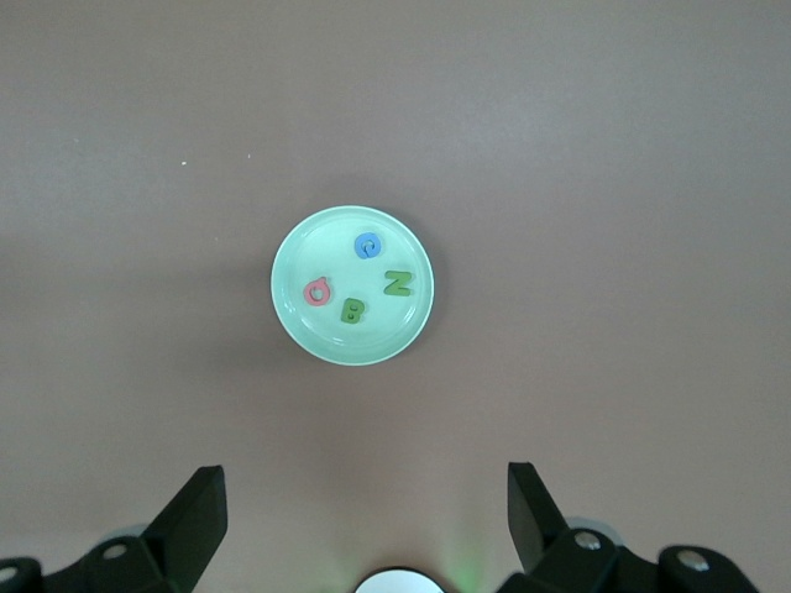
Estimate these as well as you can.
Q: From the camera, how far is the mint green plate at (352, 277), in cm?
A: 60.1
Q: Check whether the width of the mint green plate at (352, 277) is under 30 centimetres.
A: yes
